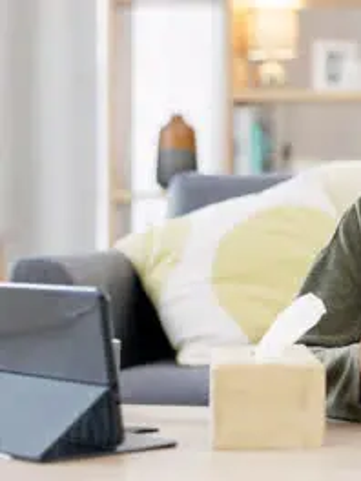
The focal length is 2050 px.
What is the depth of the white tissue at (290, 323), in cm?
228.4
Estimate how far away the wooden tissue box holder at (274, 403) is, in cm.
222.5
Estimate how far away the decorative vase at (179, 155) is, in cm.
587.0
